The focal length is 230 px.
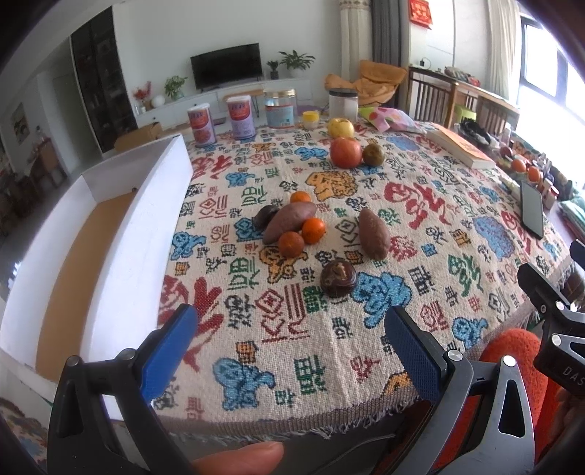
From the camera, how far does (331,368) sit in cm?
18.7

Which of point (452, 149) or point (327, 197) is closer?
point (327, 197)

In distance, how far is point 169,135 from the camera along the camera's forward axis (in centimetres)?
220.3

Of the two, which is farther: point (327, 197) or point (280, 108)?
point (280, 108)

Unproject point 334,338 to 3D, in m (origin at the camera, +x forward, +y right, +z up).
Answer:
(0.208, 0.045, -0.096)

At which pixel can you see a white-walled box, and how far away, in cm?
(120, 233), 19.4 cm

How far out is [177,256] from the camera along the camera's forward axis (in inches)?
11.76

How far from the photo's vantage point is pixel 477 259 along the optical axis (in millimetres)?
250

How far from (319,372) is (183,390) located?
0.14 metres

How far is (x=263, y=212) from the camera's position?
29.9 cm

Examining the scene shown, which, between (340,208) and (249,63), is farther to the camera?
(249,63)

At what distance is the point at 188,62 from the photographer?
1.96 meters

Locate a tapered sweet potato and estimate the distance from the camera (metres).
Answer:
(289,222), 0.285 metres

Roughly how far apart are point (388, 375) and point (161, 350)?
199 millimetres

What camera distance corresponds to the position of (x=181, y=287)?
26.3 cm

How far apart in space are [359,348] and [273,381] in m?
0.09

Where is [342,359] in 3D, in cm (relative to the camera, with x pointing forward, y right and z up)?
(19.2, 5.1, -11.3)

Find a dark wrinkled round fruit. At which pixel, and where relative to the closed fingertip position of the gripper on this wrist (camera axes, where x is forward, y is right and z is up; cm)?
(338, 278), offset (10.4, 5.2, -0.4)

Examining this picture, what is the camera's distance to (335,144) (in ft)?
1.31

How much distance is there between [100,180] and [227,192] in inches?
13.98
